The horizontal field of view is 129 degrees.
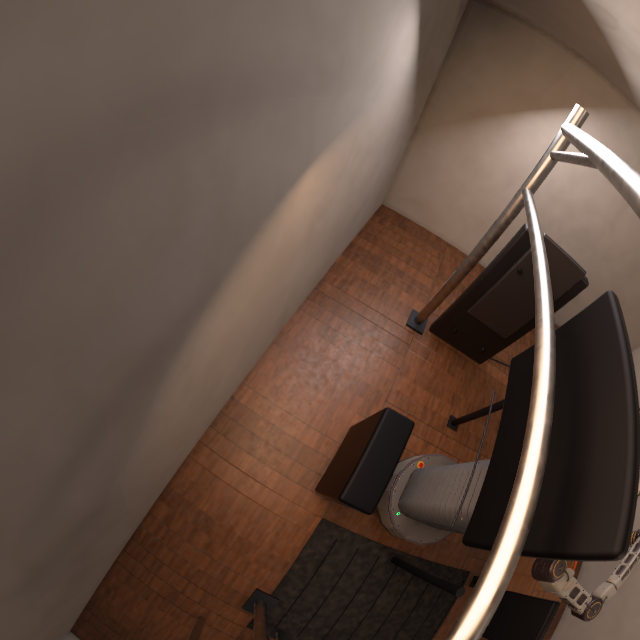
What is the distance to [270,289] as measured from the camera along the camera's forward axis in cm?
133.7

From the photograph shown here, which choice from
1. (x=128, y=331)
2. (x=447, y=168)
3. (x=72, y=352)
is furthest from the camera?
(x=447, y=168)

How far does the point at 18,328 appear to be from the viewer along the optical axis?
0.261 metres

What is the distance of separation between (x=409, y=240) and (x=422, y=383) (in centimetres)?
158.0

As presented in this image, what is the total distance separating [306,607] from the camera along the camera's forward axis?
1088mm

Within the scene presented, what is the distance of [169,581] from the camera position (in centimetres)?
101.3

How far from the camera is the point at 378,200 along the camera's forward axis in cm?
274.8

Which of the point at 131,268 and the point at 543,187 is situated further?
the point at 543,187

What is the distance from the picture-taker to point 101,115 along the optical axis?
0.757 feet

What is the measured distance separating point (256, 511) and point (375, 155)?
2350 millimetres

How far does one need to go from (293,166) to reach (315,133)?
14.4 centimetres

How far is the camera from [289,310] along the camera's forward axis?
1.937 m

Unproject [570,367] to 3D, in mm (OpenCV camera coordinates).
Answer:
(695, 132, 562)

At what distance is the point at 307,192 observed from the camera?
3.480 feet

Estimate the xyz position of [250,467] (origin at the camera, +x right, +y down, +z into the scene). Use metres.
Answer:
(-0.422, 0.895, 1.525)

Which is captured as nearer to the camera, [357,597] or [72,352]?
[72,352]

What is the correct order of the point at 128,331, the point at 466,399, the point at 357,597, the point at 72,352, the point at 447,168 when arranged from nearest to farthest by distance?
the point at 72,352 < the point at 128,331 < the point at 357,597 < the point at 466,399 < the point at 447,168

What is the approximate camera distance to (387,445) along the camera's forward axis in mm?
1172

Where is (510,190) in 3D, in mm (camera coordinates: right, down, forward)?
(1882, -1279, 2155)

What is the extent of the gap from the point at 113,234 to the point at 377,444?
1.220m

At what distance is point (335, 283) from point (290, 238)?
1.183m

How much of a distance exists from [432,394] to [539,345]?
157.7 centimetres

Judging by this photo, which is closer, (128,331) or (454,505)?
(128,331)
